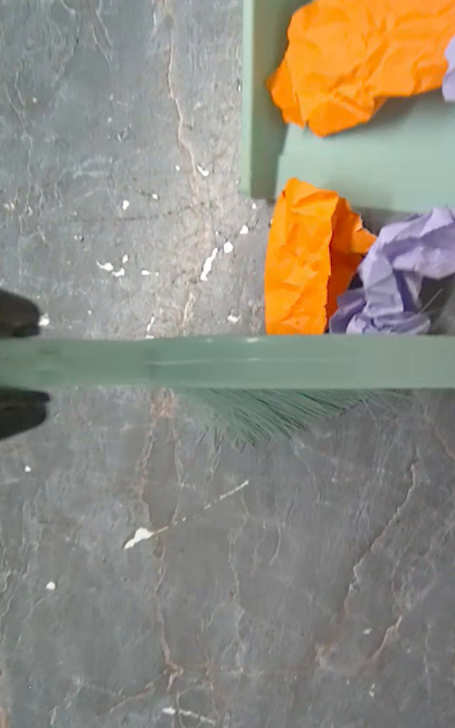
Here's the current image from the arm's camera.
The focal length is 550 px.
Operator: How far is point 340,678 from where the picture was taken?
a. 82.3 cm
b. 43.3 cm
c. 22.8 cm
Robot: c
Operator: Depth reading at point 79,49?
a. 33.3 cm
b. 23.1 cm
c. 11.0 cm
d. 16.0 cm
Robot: b
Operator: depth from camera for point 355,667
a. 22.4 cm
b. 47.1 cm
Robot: a
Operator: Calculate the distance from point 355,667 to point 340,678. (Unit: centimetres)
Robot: 0.9 cm
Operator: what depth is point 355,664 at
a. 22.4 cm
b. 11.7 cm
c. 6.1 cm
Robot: a
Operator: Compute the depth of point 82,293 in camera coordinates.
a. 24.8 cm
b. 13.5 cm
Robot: a
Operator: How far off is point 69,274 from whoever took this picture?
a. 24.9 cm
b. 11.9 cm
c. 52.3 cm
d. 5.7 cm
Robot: a
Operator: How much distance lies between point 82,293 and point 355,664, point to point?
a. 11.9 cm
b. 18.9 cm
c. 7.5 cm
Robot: b
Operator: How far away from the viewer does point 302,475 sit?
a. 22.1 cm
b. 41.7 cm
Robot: a
